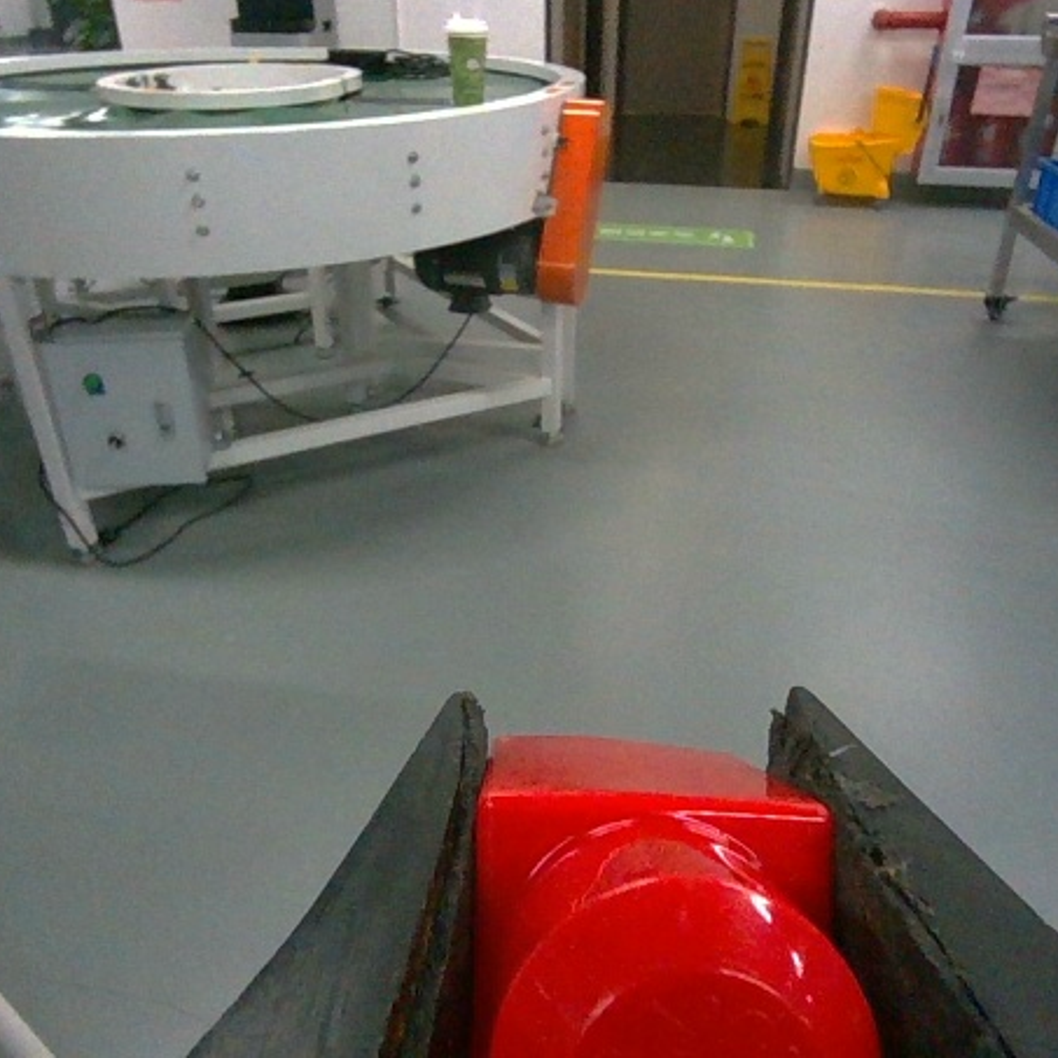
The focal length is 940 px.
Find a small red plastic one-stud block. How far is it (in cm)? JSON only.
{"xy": [655, 881], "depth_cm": 6.8}
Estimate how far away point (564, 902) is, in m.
0.07
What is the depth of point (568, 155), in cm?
200.6
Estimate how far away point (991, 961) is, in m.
0.07
